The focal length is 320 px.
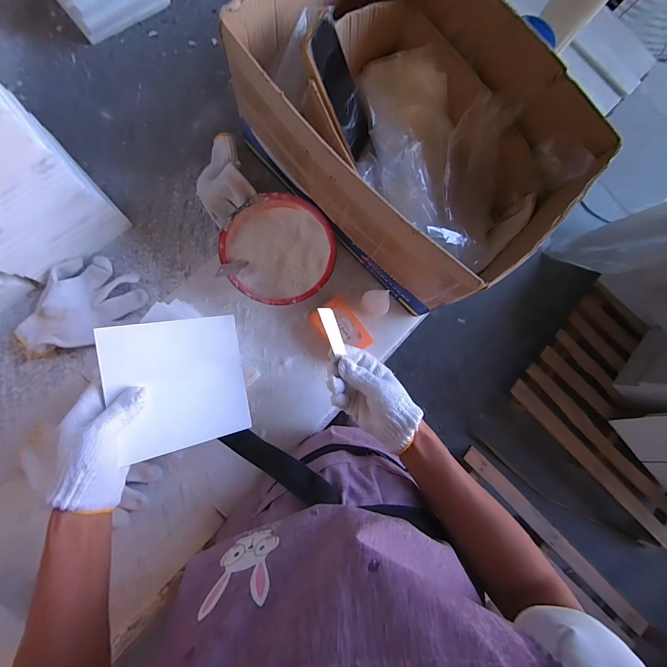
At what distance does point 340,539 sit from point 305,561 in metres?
0.029

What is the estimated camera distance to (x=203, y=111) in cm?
54.6

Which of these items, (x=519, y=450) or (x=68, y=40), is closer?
(x=68, y=40)

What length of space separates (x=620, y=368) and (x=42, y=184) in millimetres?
1705

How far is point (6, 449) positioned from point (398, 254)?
612 mm

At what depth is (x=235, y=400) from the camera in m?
0.425

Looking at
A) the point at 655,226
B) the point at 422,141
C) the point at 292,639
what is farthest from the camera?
the point at 655,226

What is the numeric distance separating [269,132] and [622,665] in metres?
0.599

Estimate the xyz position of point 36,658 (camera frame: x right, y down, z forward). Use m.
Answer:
(-0.240, 0.263, 0.261)

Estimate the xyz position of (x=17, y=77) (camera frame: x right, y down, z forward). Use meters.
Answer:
(-0.504, -0.408, 0.514)

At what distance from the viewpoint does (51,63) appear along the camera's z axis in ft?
1.711

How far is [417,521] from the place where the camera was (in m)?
0.367

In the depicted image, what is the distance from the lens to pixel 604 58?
25.19 inches

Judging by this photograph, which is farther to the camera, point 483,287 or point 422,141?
point 422,141

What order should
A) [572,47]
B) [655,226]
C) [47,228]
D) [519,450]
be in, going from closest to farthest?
[47,228], [572,47], [655,226], [519,450]

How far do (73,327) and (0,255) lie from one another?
0.377ft

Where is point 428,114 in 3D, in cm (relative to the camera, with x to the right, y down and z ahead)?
(14.4, -33.1, 48.9)

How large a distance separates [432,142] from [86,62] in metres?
0.580

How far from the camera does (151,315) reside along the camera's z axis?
44.5cm

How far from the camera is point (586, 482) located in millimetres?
1268

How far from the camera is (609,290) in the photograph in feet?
4.116

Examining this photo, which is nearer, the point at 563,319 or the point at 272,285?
the point at 272,285

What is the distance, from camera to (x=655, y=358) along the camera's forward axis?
109.7 cm
